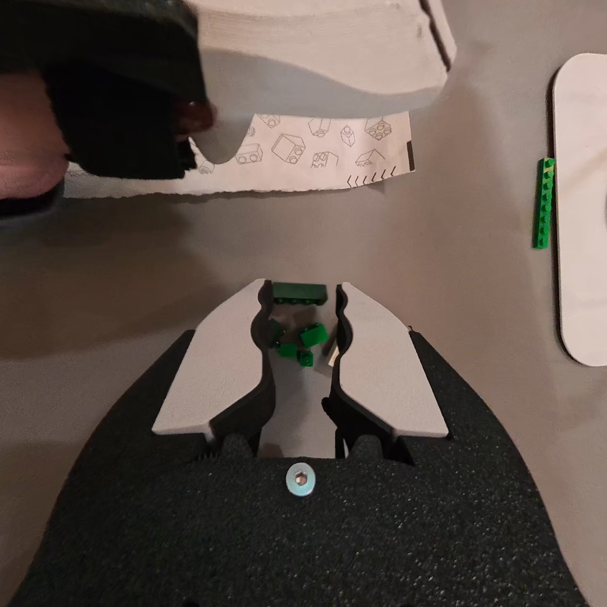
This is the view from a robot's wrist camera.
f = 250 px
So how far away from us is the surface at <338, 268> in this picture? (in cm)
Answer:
16.6 centimeters
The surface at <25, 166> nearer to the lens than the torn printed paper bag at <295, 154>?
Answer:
yep
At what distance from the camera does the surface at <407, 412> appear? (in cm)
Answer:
6.6 centimeters
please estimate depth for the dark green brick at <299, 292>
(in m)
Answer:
0.150 meters
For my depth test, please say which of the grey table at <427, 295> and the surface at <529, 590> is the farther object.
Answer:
the grey table at <427, 295>
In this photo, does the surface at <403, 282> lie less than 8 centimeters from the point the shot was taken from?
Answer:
nope
